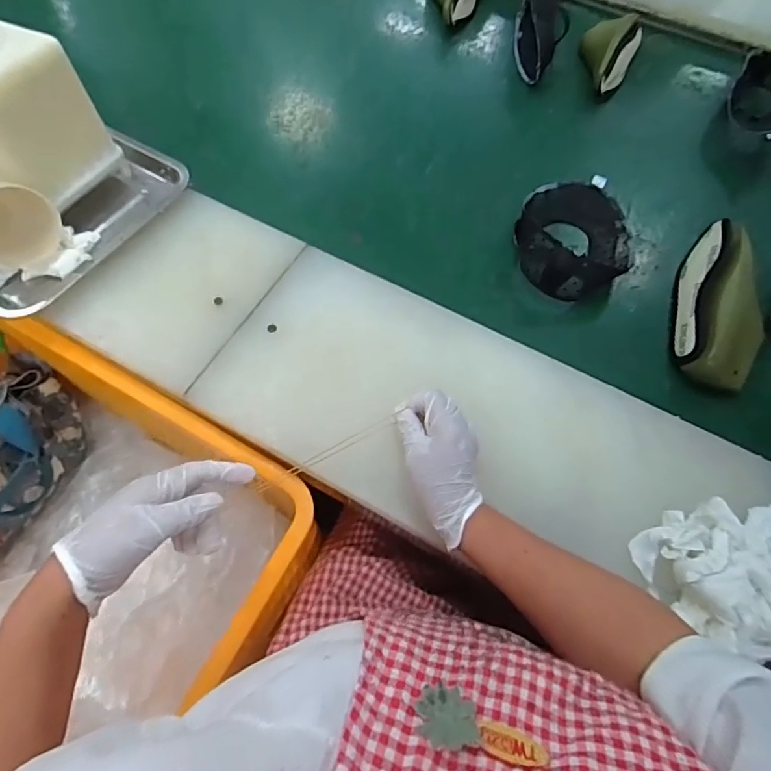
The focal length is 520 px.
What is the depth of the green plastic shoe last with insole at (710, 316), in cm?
66.6
